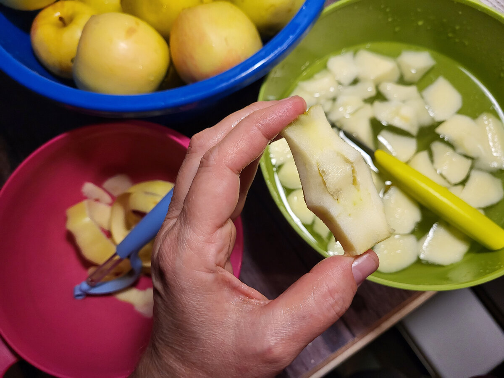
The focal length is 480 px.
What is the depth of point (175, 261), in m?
0.237
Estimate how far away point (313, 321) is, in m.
0.235
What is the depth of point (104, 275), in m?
0.367
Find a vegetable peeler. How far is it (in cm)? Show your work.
Pixel: (126, 252)
Opposite edges: (80, 299), (172, 188)
Apparent size = sqrt((172 - 80)^2 + (299 - 188)^2) = 144 px
True size: about 10.4 cm
Distance from the camera = focal length * true size / apparent size = 480 * 10.4 / 144 = 34.7 cm
